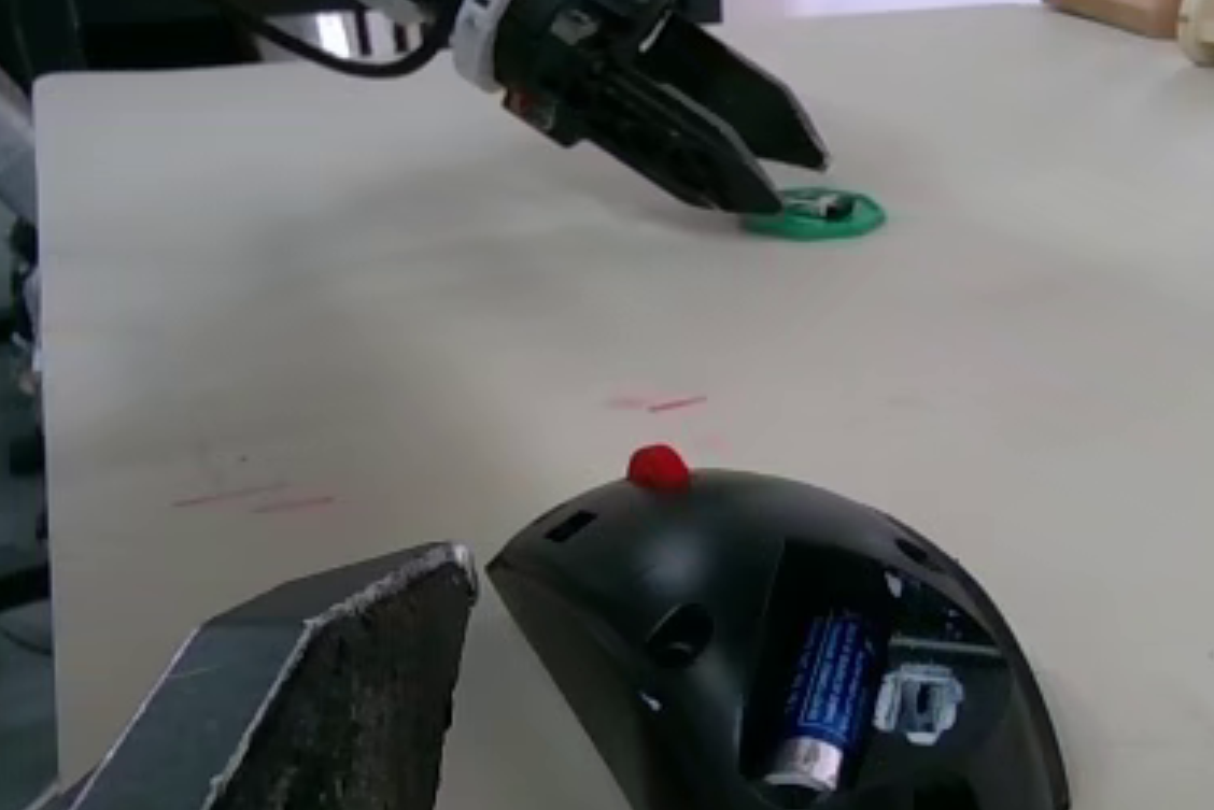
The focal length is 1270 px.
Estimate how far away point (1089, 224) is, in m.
0.426
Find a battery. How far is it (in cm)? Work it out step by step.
Pixel: (837, 656)
Endpoints: (790, 696), (868, 717)
Span in pixels = √((868 − 790)² + (717 − 696)²) = 81 px
Actual span ≈ 1.1 cm
Depth = focal length × actual span / span in pixels = 1270 × 1.1 / 81 = 17.2 cm
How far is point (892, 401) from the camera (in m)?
0.304
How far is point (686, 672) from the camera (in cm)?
17.3
